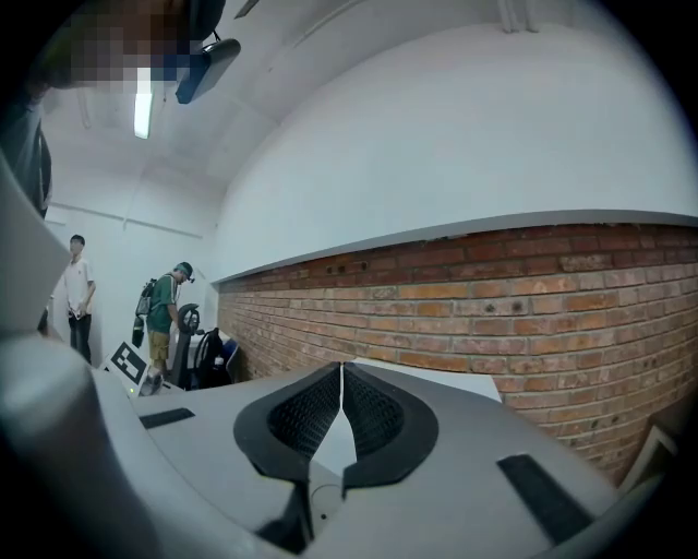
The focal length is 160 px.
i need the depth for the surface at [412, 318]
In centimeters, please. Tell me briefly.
56.4 cm, roughly.
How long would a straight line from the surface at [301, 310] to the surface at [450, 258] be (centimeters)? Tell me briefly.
Around 78.8 cm, point to point.
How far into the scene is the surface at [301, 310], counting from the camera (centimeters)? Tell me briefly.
The camera is 92.8 cm from the surface at [301, 310].
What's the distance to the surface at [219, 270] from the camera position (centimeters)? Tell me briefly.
That's 167.5 cm.
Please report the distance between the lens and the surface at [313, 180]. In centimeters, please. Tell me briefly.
Its depth is about 78.5 cm.
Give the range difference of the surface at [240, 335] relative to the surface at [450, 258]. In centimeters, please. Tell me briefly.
by 94.9 cm
